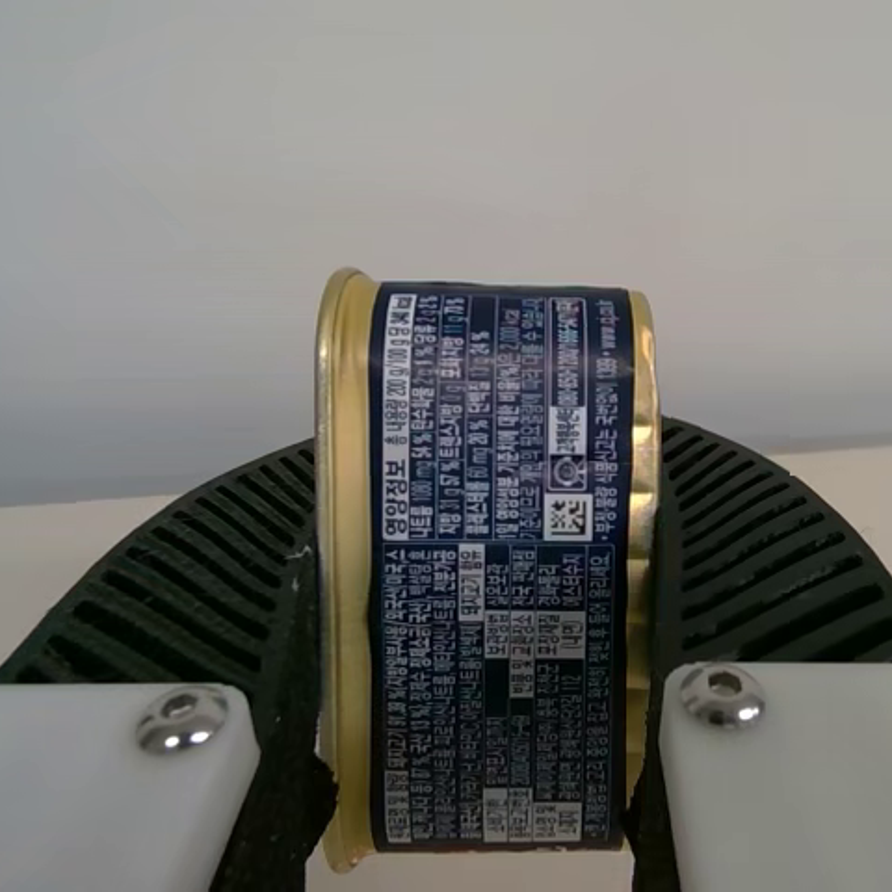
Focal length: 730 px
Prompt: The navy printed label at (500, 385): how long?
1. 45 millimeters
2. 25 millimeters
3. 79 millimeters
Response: 3

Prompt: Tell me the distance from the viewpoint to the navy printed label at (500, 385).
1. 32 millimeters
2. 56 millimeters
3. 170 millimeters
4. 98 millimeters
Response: 4

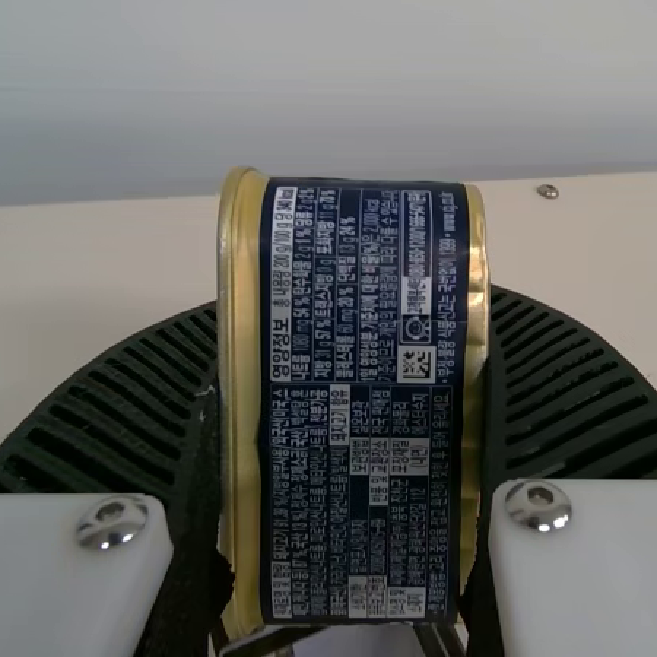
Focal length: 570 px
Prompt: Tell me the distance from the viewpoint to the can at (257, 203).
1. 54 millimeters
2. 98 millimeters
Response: 2

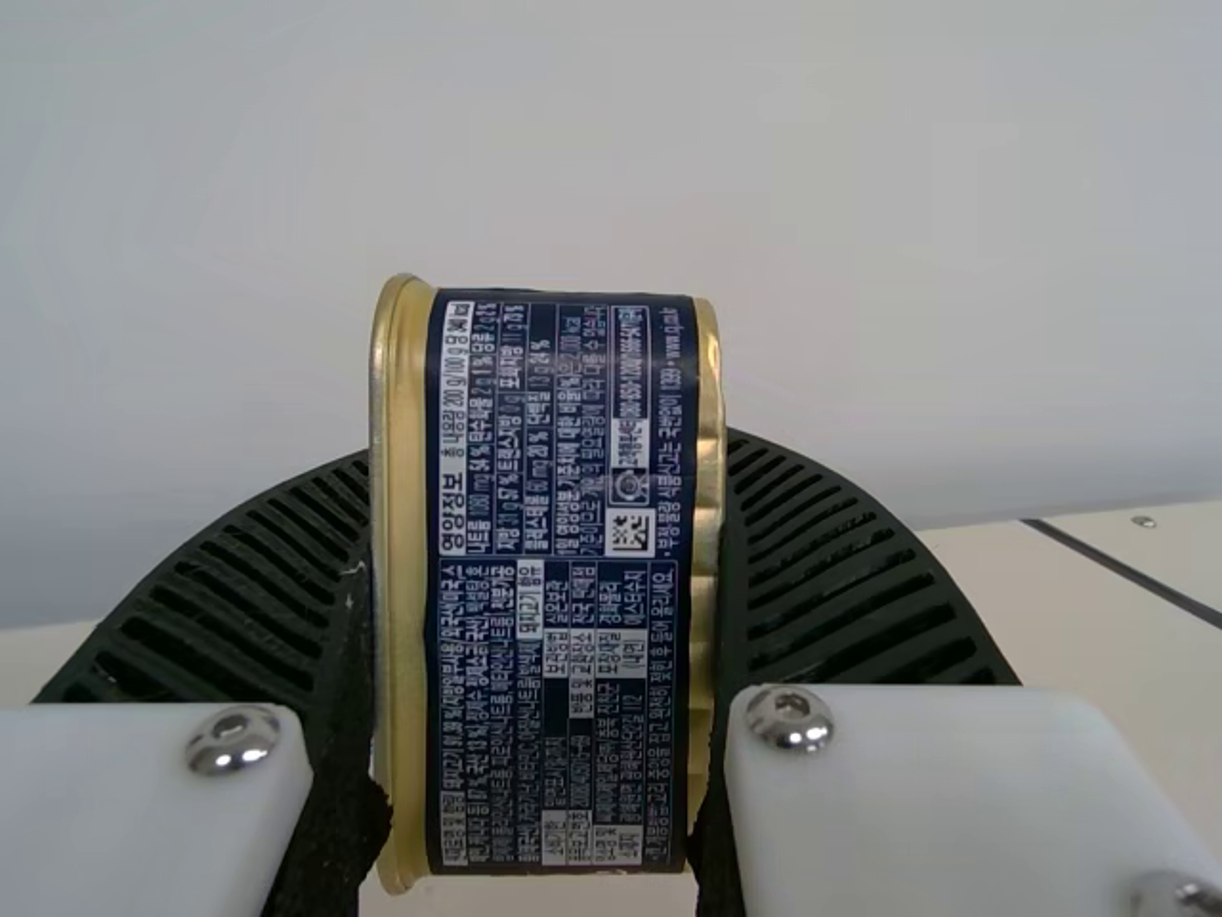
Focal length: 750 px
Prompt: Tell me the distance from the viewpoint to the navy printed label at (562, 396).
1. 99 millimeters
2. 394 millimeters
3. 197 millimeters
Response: 1

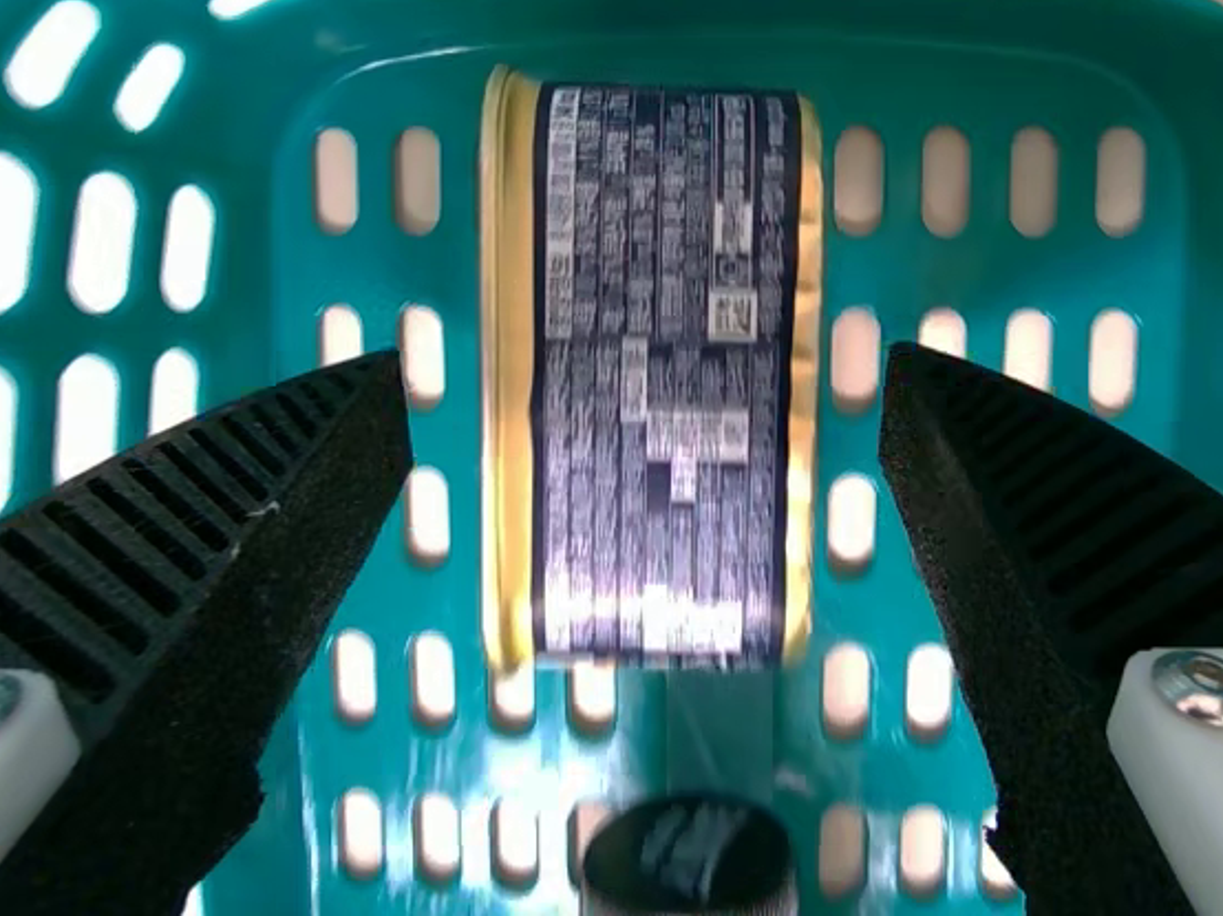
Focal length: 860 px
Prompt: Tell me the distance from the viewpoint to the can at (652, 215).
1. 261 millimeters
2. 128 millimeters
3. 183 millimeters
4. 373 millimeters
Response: 2

